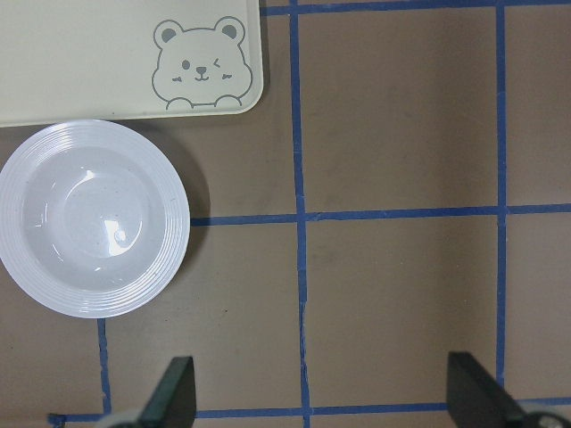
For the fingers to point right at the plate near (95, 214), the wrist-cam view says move up.
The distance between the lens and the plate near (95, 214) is 489 millimetres.
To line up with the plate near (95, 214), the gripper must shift left.
